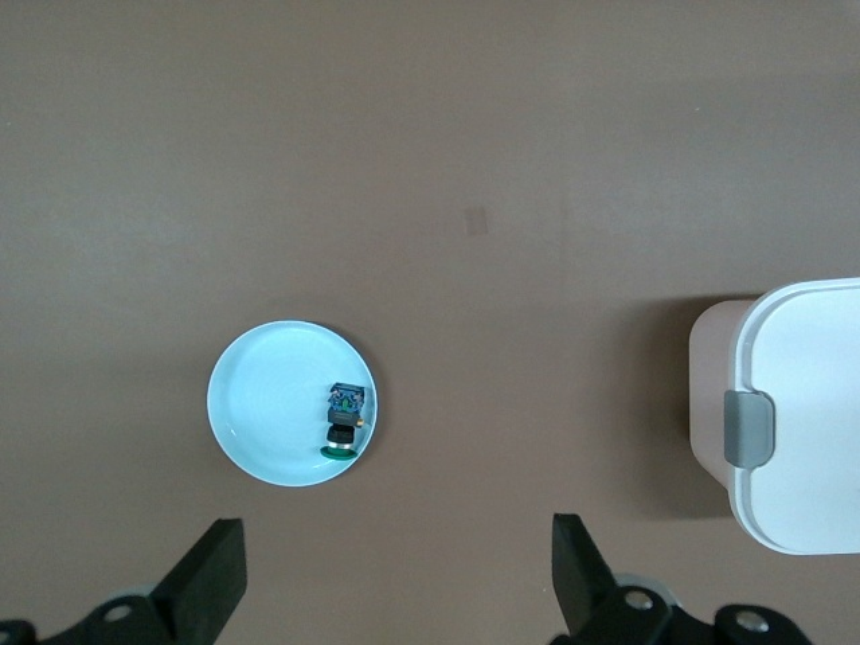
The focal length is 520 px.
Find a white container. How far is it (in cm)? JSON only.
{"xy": [774, 359], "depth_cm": 42.1}
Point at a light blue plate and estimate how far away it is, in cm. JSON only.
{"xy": [273, 376], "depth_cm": 57.6}
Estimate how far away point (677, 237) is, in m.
0.563
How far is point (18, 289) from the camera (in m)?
0.566
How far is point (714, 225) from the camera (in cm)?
56.1
